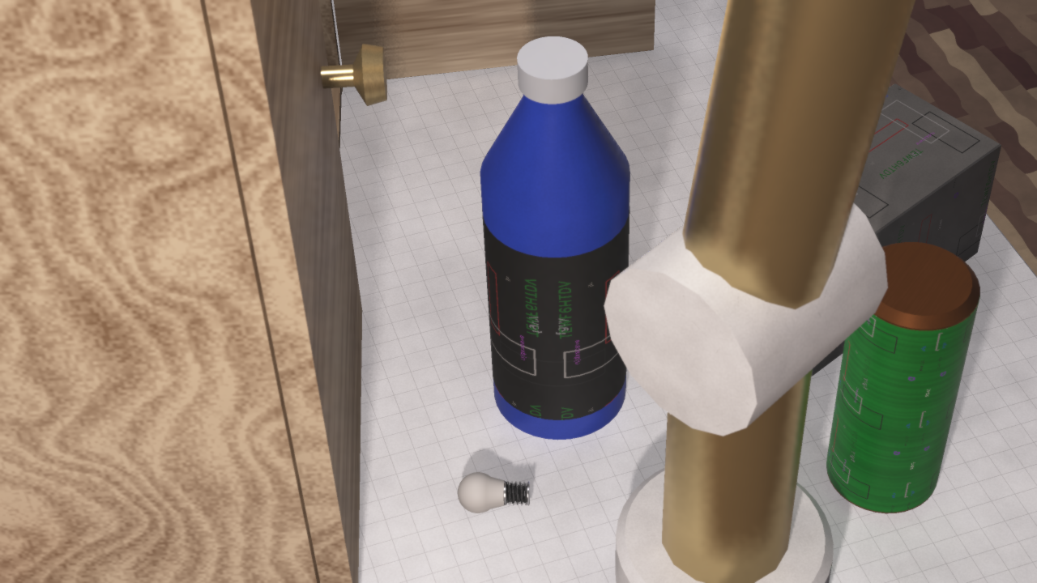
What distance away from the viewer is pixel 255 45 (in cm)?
53.6

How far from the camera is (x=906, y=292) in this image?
0.713 m

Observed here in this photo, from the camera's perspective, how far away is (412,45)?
102.6 centimetres

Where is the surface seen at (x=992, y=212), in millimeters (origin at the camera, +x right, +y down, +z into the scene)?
(649, -108, 2298)

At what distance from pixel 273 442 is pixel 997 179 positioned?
1858mm

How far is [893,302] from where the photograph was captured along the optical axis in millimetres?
709

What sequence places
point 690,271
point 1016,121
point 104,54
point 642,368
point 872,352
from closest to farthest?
1. point 104,54
2. point 690,271
3. point 642,368
4. point 872,352
5. point 1016,121

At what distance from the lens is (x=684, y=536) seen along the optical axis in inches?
28.27

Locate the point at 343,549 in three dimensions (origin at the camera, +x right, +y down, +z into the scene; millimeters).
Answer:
(-76, 112, 727)

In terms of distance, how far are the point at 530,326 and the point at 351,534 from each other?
126mm

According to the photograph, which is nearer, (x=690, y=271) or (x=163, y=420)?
(x=690, y=271)

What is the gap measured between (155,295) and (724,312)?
0.204m

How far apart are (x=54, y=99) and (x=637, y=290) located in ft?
0.713

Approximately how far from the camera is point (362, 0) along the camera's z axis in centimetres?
99.8

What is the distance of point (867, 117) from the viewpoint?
54.1cm

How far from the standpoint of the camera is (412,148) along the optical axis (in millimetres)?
998

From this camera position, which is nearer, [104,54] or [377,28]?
[104,54]

